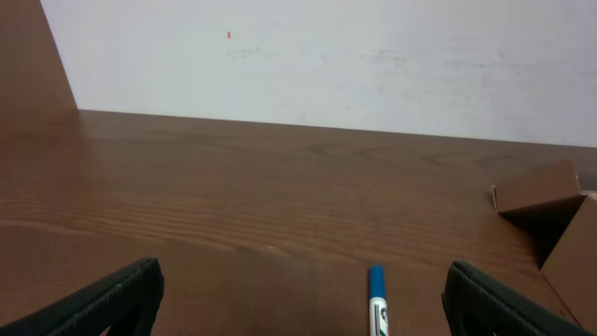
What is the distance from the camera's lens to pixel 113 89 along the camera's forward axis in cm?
63.8

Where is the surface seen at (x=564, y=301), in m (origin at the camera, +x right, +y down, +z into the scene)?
(0.246, 0.124, 0.280)

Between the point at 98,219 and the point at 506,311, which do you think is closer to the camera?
the point at 506,311

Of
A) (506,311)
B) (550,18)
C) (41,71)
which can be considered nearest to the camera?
(506,311)

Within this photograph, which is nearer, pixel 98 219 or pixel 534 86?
pixel 98 219

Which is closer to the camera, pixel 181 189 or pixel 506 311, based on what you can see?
pixel 506 311

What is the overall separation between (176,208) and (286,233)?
14.9 centimetres

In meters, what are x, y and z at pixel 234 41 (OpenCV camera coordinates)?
(-0.123, -0.236, 0.560)

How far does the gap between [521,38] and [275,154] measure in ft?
1.499

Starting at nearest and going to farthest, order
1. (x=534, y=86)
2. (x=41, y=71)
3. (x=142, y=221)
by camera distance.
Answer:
1. (x=142, y=221)
2. (x=534, y=86)
3. (x=41, y=71)

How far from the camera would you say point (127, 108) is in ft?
2.162

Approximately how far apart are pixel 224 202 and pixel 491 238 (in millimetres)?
334

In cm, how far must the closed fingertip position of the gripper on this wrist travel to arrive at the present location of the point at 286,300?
20.4

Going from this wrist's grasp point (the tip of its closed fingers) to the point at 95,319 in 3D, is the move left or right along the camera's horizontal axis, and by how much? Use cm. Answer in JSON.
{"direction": "left", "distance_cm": 4.5}

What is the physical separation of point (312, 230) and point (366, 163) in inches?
7.35

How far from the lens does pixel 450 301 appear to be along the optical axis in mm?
90

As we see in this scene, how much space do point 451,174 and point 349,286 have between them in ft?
0.943

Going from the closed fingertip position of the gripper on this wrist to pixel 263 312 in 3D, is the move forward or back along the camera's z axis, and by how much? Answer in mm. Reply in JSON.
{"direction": "forward", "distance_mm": 172}

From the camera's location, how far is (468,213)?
0.399m

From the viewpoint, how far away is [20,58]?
21.78 inches

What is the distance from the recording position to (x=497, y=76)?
53.5 cm

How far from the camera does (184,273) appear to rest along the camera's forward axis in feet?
0.987

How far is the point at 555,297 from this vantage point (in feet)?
0.951

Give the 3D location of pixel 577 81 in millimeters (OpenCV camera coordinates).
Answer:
(484, -152, 524)

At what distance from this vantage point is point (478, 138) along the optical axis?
598 mm

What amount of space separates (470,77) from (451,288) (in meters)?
0.559

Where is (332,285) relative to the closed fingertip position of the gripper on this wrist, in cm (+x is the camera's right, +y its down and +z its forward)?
(3.2, 8.0, 20.0)
